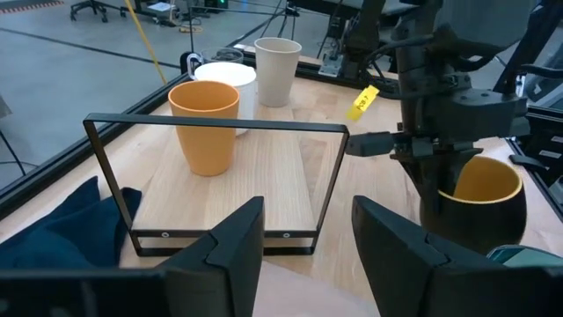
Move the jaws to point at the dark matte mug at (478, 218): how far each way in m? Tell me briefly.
0.188 m to the right and 0.098 m down, then it's aligned.
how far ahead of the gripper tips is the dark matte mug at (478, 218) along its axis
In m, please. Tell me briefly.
About 0.155 m.
